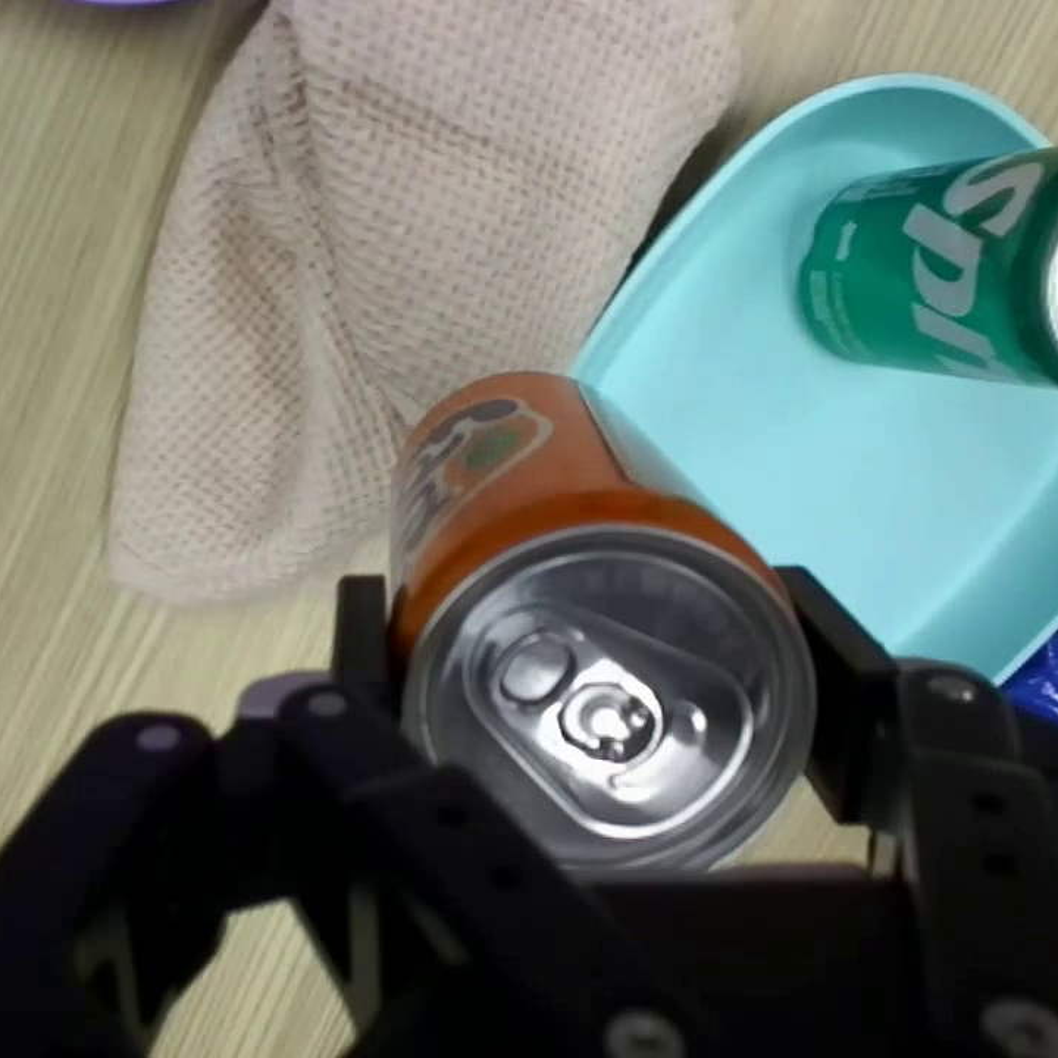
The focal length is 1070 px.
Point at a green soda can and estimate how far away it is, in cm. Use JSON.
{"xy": [1055, 266], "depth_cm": 23.0}
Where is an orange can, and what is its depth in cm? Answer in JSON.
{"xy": [598, 641], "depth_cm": 14.3}
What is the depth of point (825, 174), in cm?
32.3
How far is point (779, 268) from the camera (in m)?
0.33
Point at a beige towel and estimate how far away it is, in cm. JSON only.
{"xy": [443, 141], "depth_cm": 25.1}
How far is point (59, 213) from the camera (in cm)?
30.6
